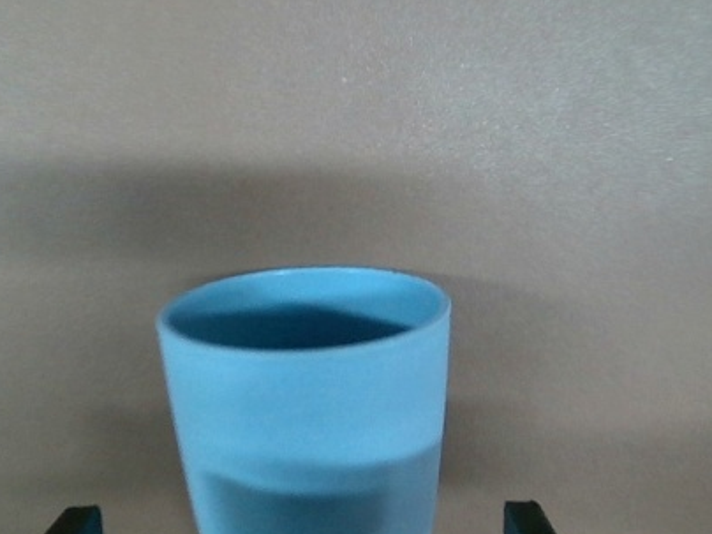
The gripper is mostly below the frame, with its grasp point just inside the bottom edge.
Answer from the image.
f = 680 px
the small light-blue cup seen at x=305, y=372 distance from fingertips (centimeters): 4
